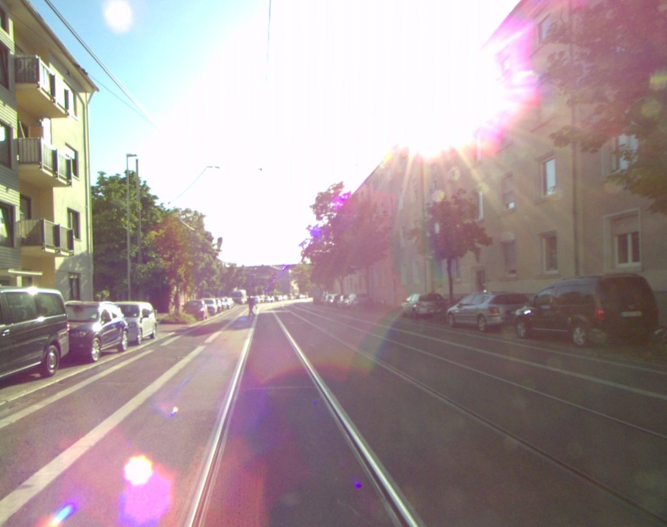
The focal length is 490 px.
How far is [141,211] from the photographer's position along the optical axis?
101 feet

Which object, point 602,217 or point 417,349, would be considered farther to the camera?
point 602,217

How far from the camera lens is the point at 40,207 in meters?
18.1

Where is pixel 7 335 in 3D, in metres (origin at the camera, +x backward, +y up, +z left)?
(-7.75, -1.24, 5.69)

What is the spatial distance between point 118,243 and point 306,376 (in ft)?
78.3

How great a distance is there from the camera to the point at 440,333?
19.7 metres

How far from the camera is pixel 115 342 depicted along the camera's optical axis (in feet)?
42.9

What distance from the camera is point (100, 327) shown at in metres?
12.3

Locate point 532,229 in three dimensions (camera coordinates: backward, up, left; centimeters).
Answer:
(-2325, 136, -837)

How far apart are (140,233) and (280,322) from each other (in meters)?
11.0

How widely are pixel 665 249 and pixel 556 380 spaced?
880 cm

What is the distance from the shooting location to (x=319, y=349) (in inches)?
571

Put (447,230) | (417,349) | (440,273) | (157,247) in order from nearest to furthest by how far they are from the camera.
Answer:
(417,349)
(447,230)
(157,247)
(440,273)

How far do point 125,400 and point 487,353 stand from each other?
937 centimetres

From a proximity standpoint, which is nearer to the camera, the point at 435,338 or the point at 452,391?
the point at 452,391

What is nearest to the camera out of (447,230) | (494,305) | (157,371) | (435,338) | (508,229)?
(157,371)

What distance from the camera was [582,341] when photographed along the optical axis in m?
13.8

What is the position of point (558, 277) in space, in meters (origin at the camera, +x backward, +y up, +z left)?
(-21.18, -0.64, -8.64)

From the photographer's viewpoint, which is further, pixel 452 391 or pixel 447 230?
pixel 447 230

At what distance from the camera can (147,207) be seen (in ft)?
118

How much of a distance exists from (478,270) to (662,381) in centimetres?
1911

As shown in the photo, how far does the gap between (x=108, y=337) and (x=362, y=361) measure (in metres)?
6.87

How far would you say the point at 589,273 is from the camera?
19.5 m
